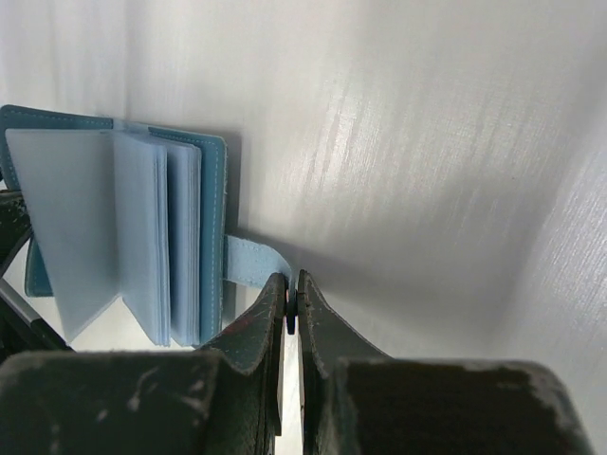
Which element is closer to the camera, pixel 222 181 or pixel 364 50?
pixel 364 50

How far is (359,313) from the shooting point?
0.14 m

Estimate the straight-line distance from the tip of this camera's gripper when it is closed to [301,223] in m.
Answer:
0.02

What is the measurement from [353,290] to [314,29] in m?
0.10

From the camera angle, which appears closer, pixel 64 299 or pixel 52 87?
pixel 64 299

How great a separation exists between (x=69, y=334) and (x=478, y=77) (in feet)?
0.66

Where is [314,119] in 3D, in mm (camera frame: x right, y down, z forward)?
(4, -40, 136)

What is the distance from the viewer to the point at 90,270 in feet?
0.58

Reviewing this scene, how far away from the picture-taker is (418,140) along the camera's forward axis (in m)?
0.12

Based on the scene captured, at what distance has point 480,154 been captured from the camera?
0.11 metres

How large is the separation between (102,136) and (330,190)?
106 millimetres

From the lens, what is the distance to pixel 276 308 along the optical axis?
4.20 inches

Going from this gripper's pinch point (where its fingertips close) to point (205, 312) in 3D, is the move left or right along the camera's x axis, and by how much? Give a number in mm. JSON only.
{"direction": "left", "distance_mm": 40}

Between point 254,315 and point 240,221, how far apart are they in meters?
0.07

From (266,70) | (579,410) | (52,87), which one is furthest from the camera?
(52,87)

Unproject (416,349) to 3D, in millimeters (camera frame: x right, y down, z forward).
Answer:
(40, 42, 131)

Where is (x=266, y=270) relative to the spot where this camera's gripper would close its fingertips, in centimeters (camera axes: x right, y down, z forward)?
(-1.2, -0.3, 0.8)

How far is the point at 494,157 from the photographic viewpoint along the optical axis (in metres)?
0.10

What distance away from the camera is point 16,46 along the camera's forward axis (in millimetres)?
259

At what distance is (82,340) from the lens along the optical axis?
30.2cm

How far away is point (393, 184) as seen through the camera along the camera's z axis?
0.12 metres

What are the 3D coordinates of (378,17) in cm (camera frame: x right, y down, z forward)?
(2.4, -6.7, 11.5)

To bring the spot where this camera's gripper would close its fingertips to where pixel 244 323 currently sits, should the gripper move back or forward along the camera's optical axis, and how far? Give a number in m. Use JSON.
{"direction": "back", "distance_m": 0.055}

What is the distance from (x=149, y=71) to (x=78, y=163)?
60 mm

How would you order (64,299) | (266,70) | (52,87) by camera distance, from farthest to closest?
(52,87) > (64,299) > (266,70)

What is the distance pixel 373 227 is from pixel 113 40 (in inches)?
6.78

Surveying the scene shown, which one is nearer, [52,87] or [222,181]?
[222,181]
